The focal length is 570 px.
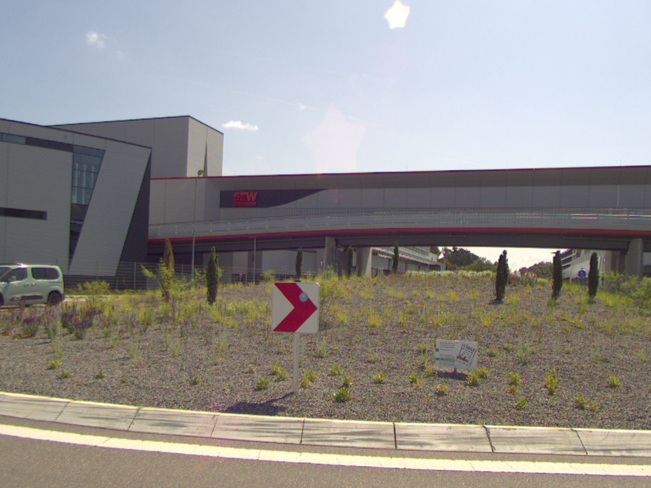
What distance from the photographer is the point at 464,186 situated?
6055cm

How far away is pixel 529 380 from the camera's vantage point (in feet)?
21.8

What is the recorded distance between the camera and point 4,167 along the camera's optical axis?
47811mm

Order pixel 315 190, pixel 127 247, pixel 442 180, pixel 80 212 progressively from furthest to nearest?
pixel 315 190
pixel 442 180
pixel 127 247
pixel 80 212

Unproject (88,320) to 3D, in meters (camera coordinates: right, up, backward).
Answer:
(-4.59, -1.42, -10.82)

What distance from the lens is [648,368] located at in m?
7.68

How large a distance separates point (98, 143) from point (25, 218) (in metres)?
9.48

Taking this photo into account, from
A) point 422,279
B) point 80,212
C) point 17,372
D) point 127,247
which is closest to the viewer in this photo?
point 17,372

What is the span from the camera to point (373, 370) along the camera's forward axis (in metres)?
6.53

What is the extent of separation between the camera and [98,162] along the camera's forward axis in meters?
53.0

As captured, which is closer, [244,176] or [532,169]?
[532,169]

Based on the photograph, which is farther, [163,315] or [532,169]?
[532,169]

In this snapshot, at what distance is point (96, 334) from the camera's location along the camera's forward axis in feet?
29.4

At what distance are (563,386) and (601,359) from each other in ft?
5.17

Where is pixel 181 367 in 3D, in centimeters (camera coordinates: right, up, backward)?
(-176, -144, -682)

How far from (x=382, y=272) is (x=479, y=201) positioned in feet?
129

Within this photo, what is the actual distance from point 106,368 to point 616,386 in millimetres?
5947

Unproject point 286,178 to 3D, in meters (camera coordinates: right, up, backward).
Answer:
(-4.50, 7.16, -66.00)

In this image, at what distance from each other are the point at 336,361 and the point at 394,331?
2.09 metres

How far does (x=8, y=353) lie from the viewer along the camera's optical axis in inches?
305

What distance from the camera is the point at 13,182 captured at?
158 ft

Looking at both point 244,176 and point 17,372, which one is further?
point 244,176

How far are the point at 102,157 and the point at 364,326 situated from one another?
1960 inches
